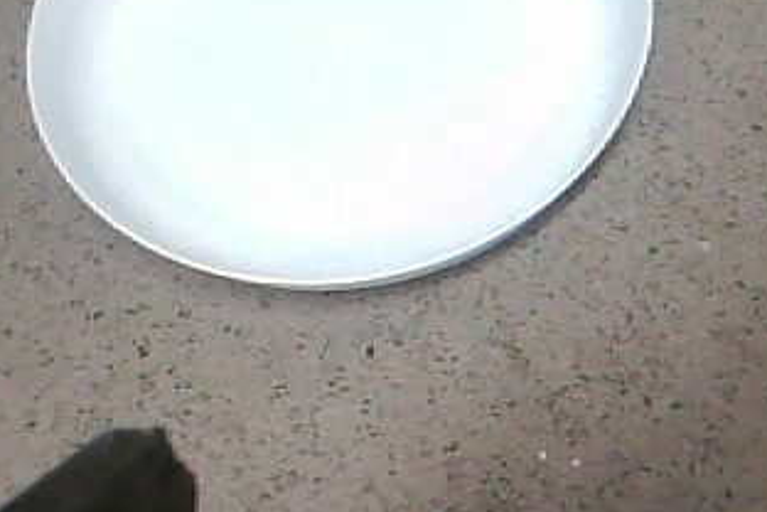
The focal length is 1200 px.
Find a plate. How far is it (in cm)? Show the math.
Position in the image: (342, 35)
Endpoints: (28, 38), (650, 38)
Span in pixels = 650 − 28 = 622 px
Physical span ≈ 18.3 cm
Distance = focal length × physical span / span in pixels = 1200 × 18.3 / 622 = 35.3 cm
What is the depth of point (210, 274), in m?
0.337
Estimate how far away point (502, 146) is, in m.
0.349
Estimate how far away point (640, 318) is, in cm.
32.3
